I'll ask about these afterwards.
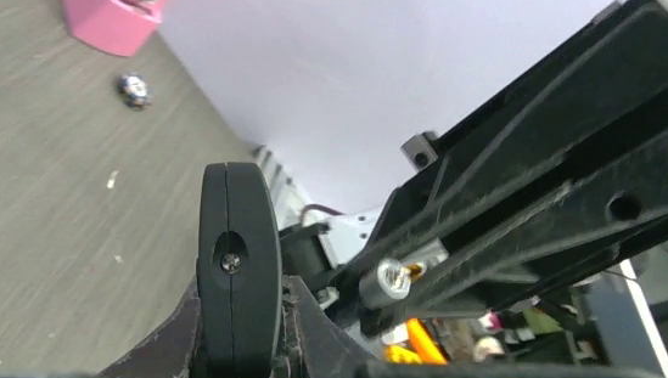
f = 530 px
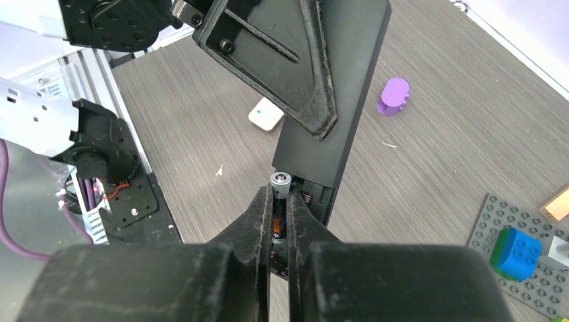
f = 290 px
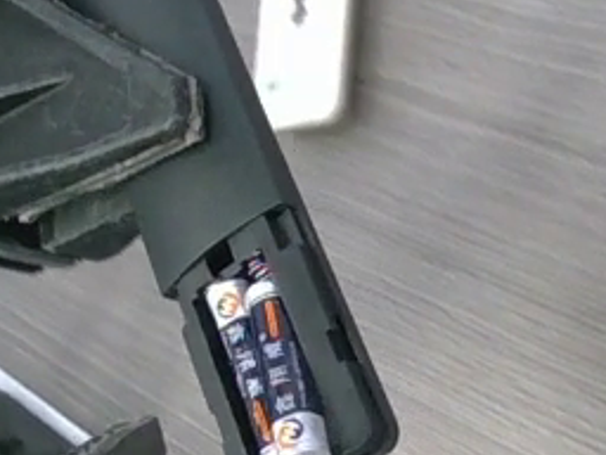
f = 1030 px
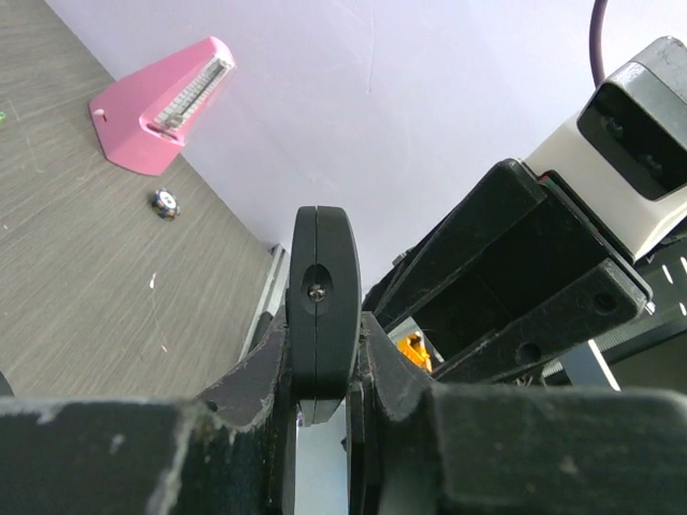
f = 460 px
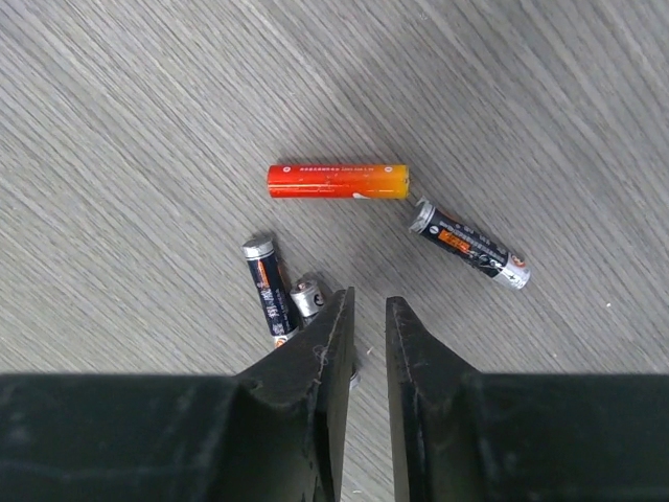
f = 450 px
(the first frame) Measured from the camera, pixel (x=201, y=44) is 785mm away.
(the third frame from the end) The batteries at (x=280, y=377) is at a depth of 206mm.
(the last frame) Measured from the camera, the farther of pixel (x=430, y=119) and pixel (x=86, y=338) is pixel (x=86, y=338).
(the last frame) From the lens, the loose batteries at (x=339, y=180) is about 136mm away.
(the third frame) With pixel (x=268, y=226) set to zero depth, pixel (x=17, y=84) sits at 35mm.
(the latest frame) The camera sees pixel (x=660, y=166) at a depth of 130mm.
